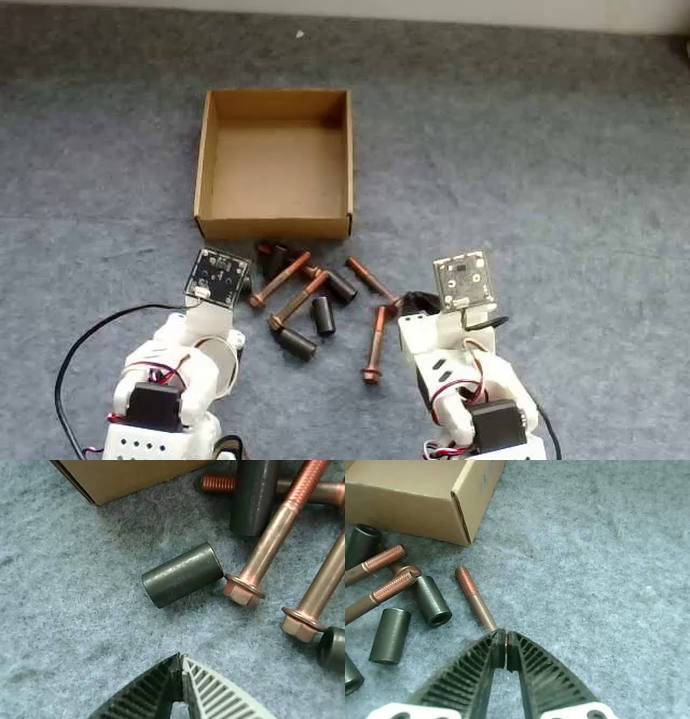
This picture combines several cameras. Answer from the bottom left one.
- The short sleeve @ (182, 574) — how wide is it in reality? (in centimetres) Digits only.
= 1.7
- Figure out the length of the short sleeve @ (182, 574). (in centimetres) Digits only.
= 3.4
